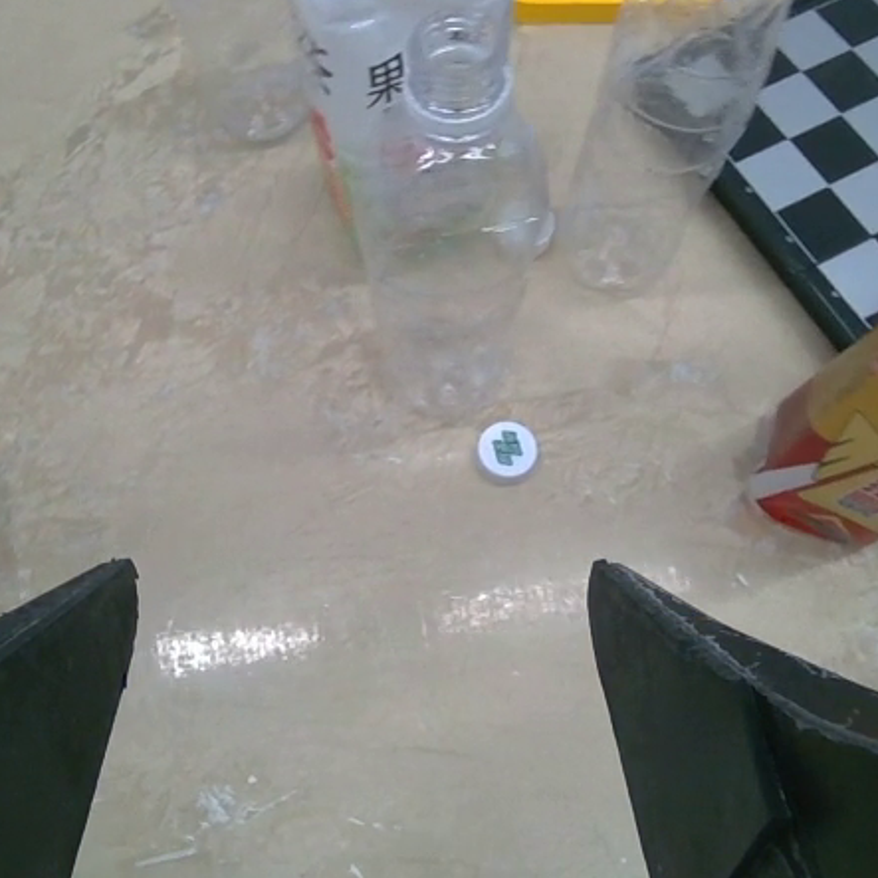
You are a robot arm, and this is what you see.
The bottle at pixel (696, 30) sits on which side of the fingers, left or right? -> right
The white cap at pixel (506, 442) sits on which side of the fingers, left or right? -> right
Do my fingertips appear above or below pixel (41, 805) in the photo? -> above
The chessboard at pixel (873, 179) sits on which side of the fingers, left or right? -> right
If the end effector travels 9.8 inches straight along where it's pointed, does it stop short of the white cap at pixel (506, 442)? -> no
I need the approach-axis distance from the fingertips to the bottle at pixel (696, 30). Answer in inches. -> 8.2 inches
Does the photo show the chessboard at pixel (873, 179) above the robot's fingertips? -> yes
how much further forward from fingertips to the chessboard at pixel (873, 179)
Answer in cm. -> 29.7 centimeters
